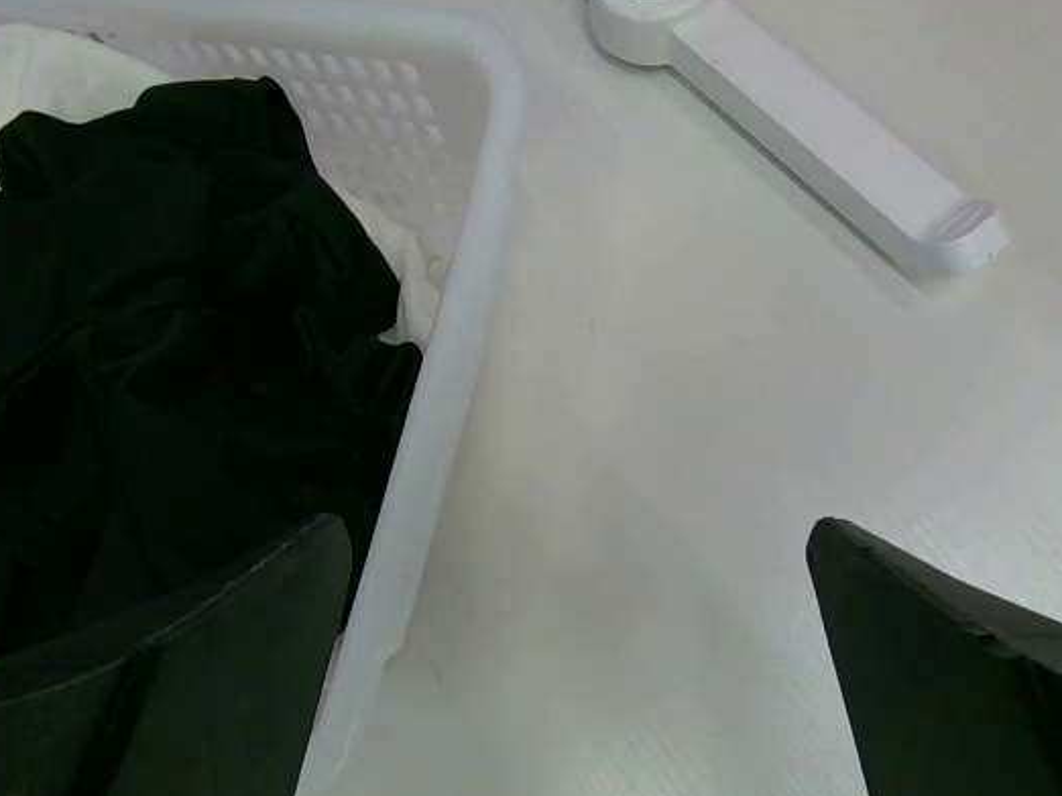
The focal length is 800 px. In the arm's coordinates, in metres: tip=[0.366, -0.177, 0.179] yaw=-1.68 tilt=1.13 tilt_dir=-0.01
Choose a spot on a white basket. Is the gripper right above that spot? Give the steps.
White basket: at (409, 96)
Going straight down, the gripper lands at: (671, 595)
Gap right in the picture: about -0.085 m
Gap up in the picture: about 0.172 m
Picture right, in the arm's axes = (cos(yaw), sin(yaw)) = (cos(-1.68), sin(-1.68)) = (-0.109, -0.994)
Picture up, in the arm's axes = (-sin(yaw), cos(yaw)) = (0.994, -0.109)
Move = gap right * picture right + gap up * picture up = -0.085 * (-0.109, -0.994) + 0.172 * (0.994, -0.109) = (0.180, 0.066) m
New position = tip + move = (0.366, -0.177) + (0.180, 0.066) = (0.546, -0.111) m
Distance to move = sqrt(0.180^2 + 0.066^2) = 0.192 m
Lined up (within 0.02 m)? 0.192 >= 0.02, so no
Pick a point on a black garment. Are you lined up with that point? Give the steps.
Black garment: at (173, 385)
Going straight down, the gripper lands at: (671, 595)
Gap right in the picture: about -0.128 m
Gap up in the picture: about 0.050 m
Picture right, in the arm's axes = (cos(yaw), sin(yaw)) = (cos(-1.68), sin(-1.68)) = (-0.109, -0.994)
Picture up, in the arm's axes = (-sin(yaw), cos(yaw)) = (0.994, -0.109)
Move = gap right * picture right + gap up * picture up = -0.128 * (-0.109, -0.994) + 0.050 * (0.994, -0.109) = (0.064, 0.122) m
New position = tip + move = (0.366, -0.177) + (0.064, 0.122) = (0.430, -0.055) m
Distance to move = sqrt(0.064^2 + 0.122^2) = 0.138 m
Lined up (within 0.02 m)? 0.138 >= 0.02, so no
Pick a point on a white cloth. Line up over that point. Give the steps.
White cloth: at (7, 70)
Going straight down, the gripper lands at: (671, 595)
Gap right in the picture: about -0.241 m
Gap up in the picture: about 0.189 m
Picture right, in the arm's axes = (cos(yaw), sin(yaw)) = (cos(-1.68), sin(-1.68)) = (-0.109, -0.994)
Picture up, in the arm's axes = (-sin(yaw), cos(yaw)) = (0.994, -0.109)
Move = gap right * picture right + gap up * picture up = -0.241 * (-0.109, -0.994) + 0.189 * (0.994, -0.109) = (0.214, 0.219) m
New position = tip + move = (0.366, -0.177) + (0.214, 0.219) = (0.580, 0.042) m
Distance to move = sqrt(0.214^2 + 0.219^2) = 0.306 m
Lined up to begin with (within 0.02 m)? 0.306 >= 0.02, so no
